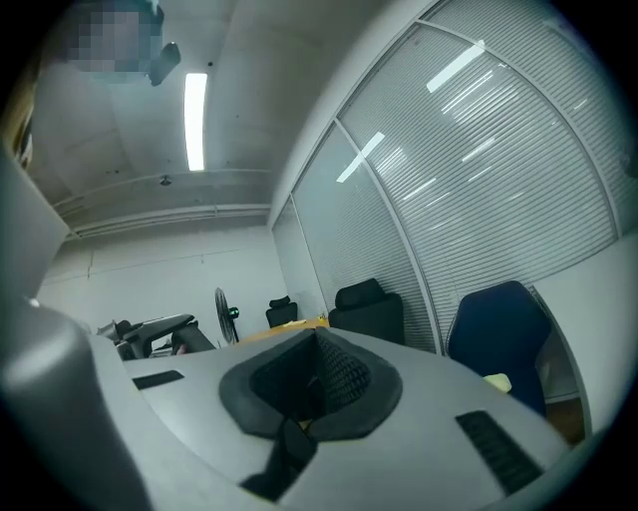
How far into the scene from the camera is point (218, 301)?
170.8 cm

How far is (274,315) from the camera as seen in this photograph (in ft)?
6.967

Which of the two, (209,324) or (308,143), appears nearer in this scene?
(308,143)

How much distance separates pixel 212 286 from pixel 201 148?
1993 mm

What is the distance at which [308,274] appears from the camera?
183.8 cm

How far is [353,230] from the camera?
1.183 m

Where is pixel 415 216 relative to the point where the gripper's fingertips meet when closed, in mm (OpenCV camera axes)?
(558, -258, 662)

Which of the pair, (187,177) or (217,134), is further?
(187,177)

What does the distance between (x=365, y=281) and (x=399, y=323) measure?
0.362m

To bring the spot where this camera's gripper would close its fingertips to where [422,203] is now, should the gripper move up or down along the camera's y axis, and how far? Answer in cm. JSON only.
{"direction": "up", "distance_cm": 32.3}

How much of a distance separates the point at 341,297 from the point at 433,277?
0.614m

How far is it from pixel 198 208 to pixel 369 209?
2472 mm

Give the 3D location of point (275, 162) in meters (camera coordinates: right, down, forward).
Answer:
(-0.704, -1.452, 2.185)

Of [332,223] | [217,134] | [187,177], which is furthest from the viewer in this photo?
[187,177]

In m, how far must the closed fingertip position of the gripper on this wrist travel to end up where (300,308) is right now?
2.245

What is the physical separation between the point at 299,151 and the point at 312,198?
64.3 centimetres

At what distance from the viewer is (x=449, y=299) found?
25.78 inches

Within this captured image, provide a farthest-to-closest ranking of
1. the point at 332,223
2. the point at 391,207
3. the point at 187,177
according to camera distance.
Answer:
the point at 187,177
the point at 332,223
the point at 391,207

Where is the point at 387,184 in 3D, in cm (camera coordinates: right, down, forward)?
(43.6, -43.3, 87.0)

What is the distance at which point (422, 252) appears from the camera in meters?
0.767

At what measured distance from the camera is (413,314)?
84.8 cm

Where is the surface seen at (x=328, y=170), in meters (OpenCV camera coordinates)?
(0.087, -0.761, 1.303)

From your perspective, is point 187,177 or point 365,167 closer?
point 365,167

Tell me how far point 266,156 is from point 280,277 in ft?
7.168

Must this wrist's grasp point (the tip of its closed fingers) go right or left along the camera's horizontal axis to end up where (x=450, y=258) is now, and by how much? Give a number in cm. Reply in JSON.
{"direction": "right", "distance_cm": 68.7}

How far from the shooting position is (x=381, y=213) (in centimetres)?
96.0

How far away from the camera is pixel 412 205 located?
771mm
